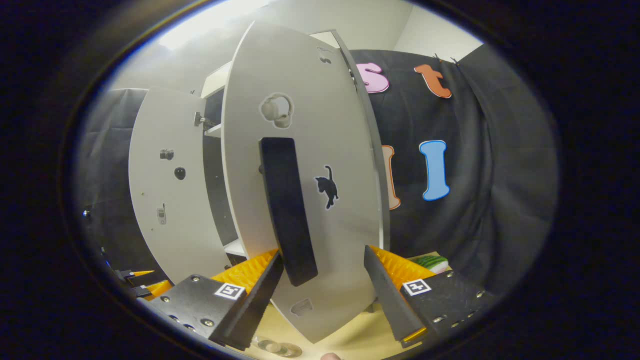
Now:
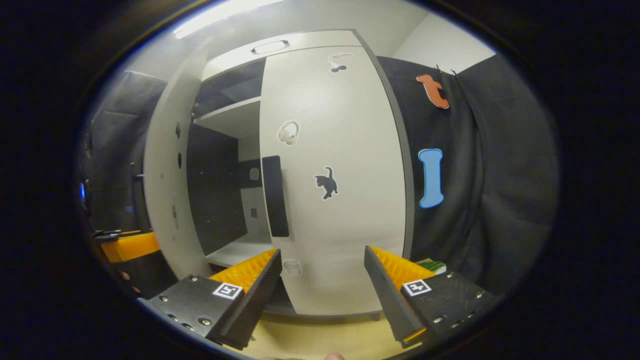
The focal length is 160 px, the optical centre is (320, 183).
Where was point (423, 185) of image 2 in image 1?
[426, 177]
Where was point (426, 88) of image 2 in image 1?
[425, 79]
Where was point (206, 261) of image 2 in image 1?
[223, 251]
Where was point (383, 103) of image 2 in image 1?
[359, 108]
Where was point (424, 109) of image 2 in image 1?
[425, 100]
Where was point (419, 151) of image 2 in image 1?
[420, 144]
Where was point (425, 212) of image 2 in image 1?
[428, 205]
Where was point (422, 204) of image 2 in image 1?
[425, 196]
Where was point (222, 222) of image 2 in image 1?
hidden
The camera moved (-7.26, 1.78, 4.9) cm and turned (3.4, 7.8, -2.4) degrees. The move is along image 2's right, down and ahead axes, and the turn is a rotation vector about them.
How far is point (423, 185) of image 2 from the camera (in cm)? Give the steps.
Match in image 1: (426, 177)
Lens distortion: too large to triangulate
Depth by eye ≈ 60.9 cm
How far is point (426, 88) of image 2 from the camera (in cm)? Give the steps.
Match in image 1: (425, 79)
Lens distortion: too large to triangulate
Depth by eye ≈ 55.3 cm
